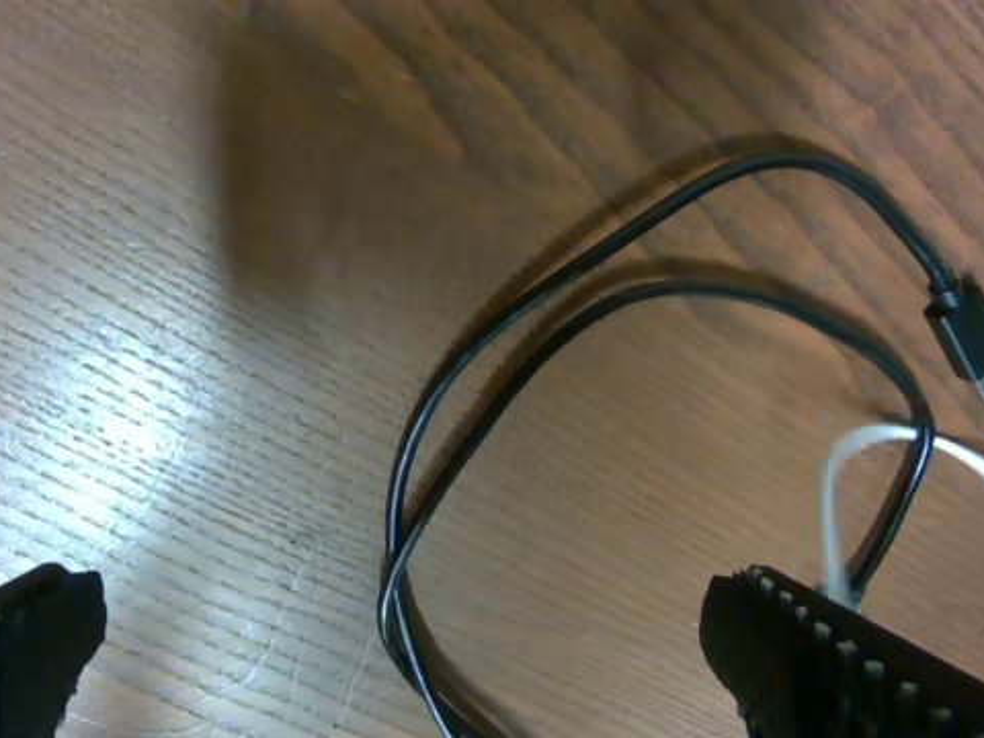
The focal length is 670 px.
Distance from the jaw tips to the plug @ [960, 314] along the approach axis, in millimeters? Answer in JSON.
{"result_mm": 112}
In which direction and by how much should the end effector translate sideways to align with the plug @ [960, 314], in millimeters? Answer in JSON. Positive means right.
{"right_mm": 165}
